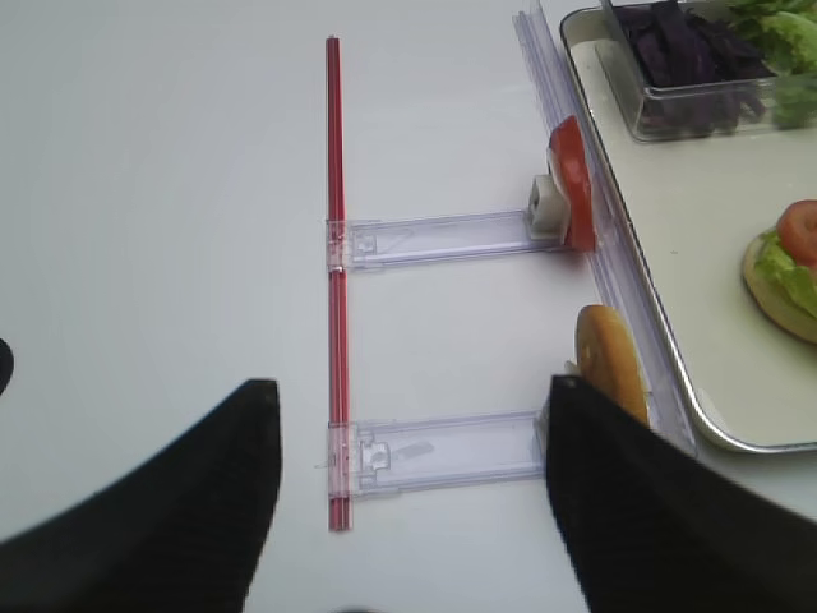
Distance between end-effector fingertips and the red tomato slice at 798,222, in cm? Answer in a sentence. Distance from the claw tips to the red tomato slice at 798,222 is estimated at 33.4 cm.
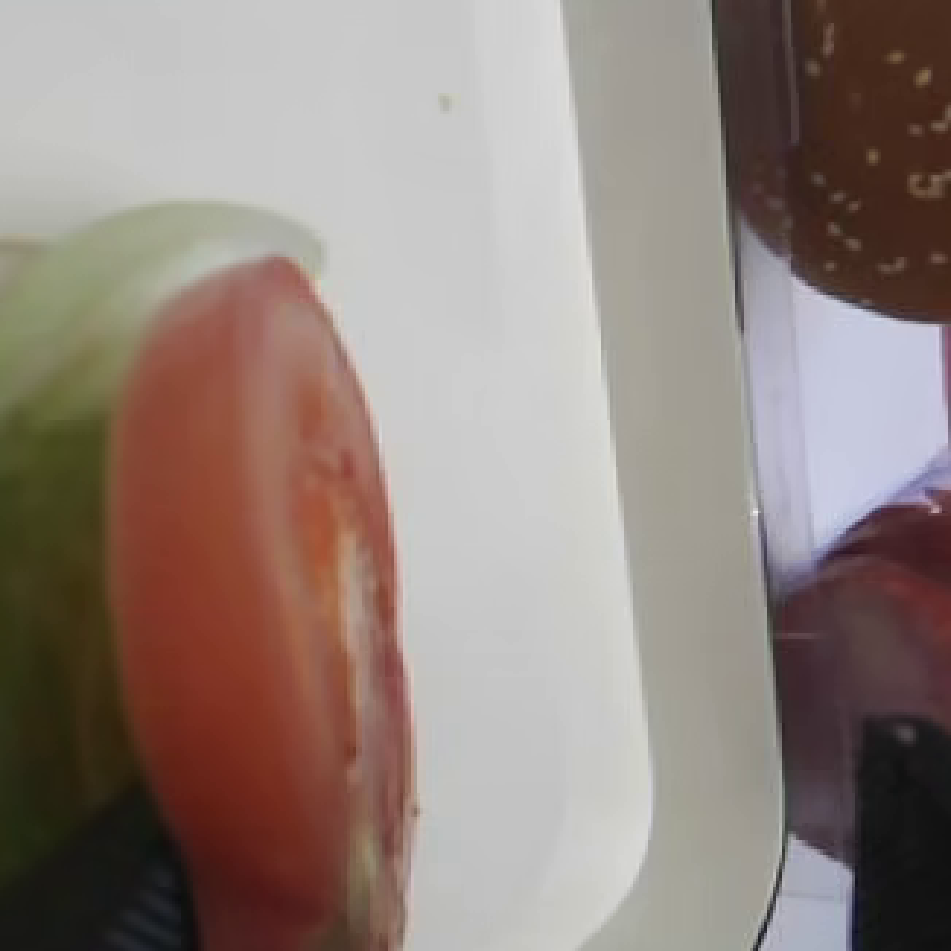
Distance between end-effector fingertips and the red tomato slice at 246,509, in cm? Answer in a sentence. Distance from the claw tips to the red tomato slice at 246,509 is estimated at 4.2 cm.
